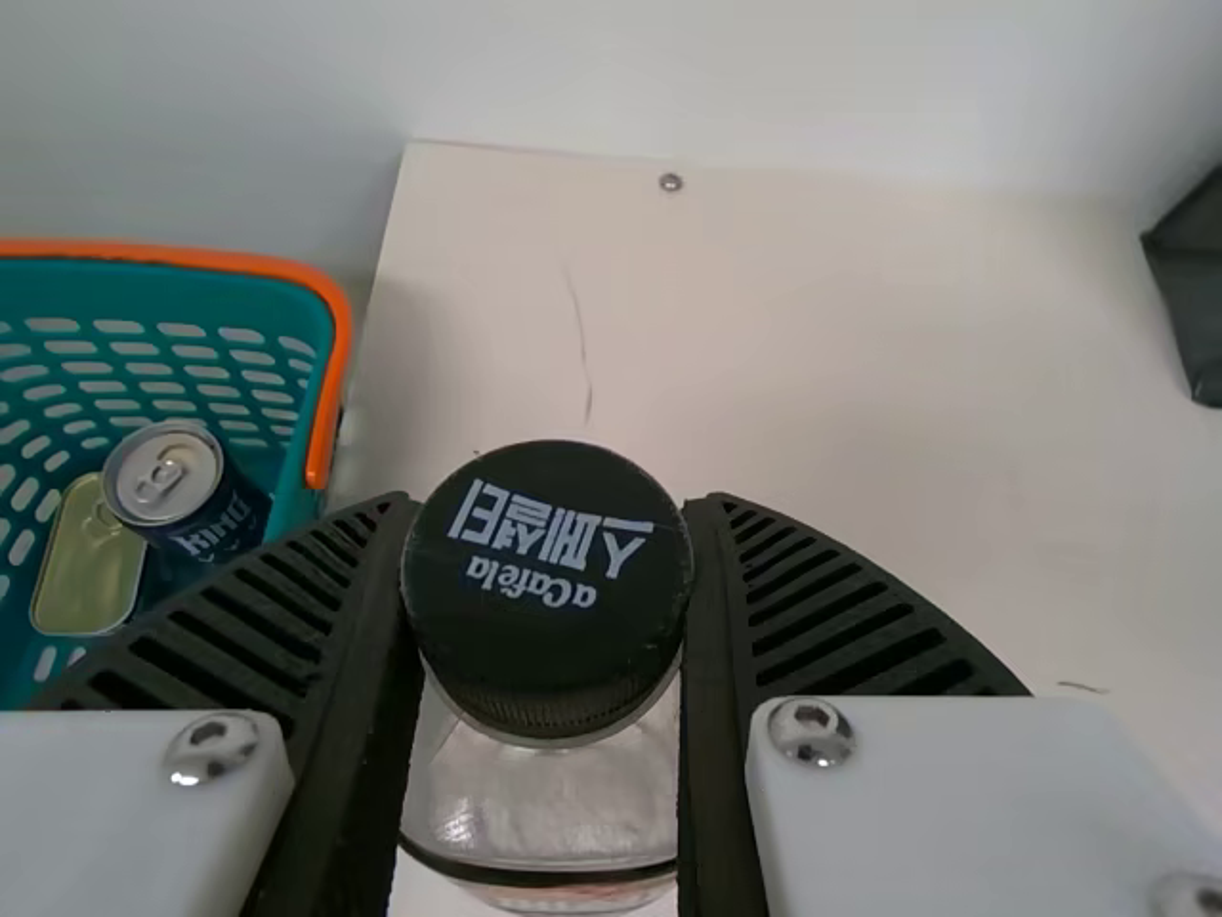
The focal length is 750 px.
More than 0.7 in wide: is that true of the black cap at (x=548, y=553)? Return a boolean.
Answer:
True
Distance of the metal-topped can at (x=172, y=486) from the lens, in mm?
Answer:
Close to 350 mm.
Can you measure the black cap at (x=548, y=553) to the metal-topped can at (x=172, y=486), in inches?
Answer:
That's roughly 12.6 in.
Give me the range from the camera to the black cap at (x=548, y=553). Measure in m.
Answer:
Approximately 0.101 m.
